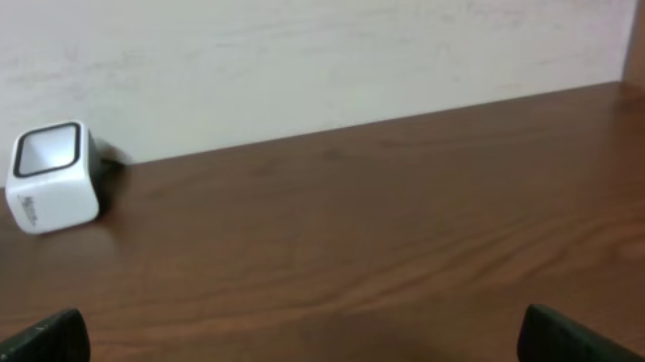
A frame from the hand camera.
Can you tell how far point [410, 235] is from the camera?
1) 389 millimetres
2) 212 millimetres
1
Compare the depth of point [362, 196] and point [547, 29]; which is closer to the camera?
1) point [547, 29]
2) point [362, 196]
2
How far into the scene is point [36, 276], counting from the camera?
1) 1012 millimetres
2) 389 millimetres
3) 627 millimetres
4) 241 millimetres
2
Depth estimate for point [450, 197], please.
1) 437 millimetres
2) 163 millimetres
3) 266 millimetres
1
